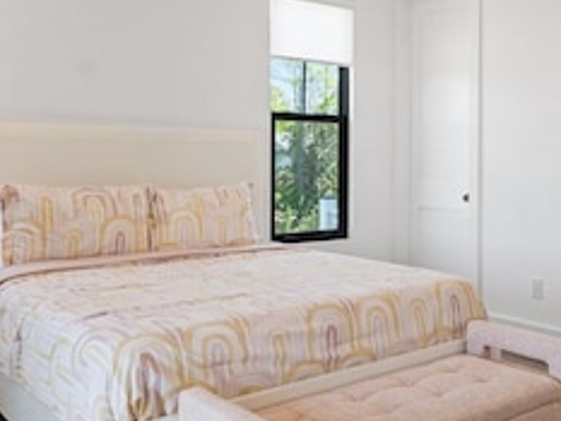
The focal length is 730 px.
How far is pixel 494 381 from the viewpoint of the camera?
2.46 m

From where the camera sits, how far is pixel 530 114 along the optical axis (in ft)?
14.3

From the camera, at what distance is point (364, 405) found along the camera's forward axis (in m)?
2.32

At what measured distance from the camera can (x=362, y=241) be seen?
17.7 ft

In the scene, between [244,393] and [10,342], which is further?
[10,342]

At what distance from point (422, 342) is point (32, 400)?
141cm

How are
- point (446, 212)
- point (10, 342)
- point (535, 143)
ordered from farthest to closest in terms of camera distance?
point (446, 212) > point (535, 143) > point (10, 342)

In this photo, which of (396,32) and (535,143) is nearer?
(535,143)

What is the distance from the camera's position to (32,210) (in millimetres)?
3850

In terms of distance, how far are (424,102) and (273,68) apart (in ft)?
3.71

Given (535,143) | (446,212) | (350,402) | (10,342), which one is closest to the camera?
(350,402)

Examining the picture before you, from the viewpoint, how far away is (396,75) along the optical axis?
5.44 metres

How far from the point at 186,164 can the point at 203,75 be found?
0.57 m

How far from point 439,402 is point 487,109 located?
9.32 feet

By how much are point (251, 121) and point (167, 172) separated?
2.22 feet

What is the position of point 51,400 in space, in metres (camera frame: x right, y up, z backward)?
(-0.71, -0.62, -2.67)

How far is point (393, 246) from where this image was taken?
5513mm

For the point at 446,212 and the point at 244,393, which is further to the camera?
the point at 446,212

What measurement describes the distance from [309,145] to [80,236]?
1.85m

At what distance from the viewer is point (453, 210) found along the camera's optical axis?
5.06 m

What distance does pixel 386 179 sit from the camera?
5.47 metres

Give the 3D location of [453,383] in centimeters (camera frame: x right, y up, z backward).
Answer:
(60, -60, -247)

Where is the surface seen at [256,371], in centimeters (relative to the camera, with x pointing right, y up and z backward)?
(-6, -51, -242)
